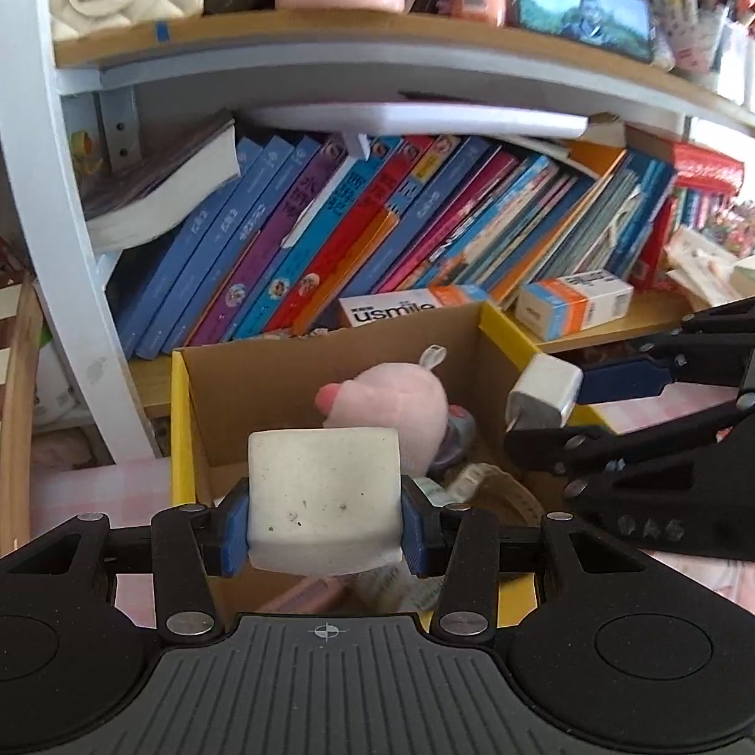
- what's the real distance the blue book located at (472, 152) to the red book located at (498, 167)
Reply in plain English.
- They're about 3.0 centimeters apart.
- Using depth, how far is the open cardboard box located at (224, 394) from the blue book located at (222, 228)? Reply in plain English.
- The distance is about 14.5 centimeters.
